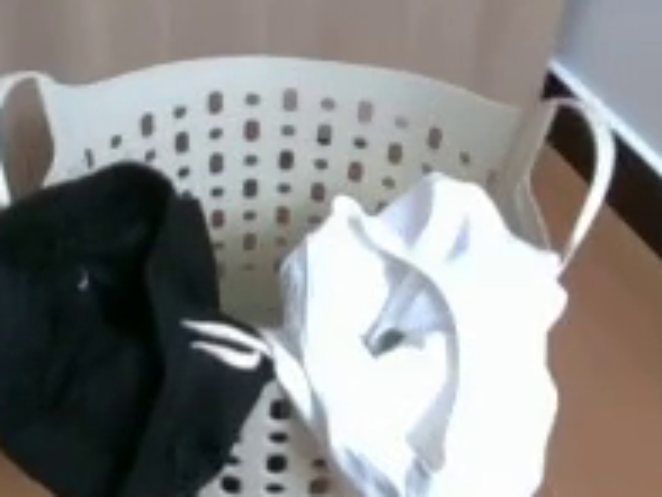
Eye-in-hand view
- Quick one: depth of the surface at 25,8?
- Approx. 104.9 cm
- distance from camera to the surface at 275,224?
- Approx. 108.9 cm
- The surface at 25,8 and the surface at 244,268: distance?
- Approx. 33.6 cm
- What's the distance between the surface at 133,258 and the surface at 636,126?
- Approx. 75.7 cm
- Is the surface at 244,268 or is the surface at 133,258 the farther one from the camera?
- The surface at 244,268
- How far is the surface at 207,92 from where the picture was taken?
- Approx. 98.5 cm
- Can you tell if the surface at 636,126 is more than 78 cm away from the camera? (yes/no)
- Yes
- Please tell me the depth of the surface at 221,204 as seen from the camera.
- Approx. 106.1 cm
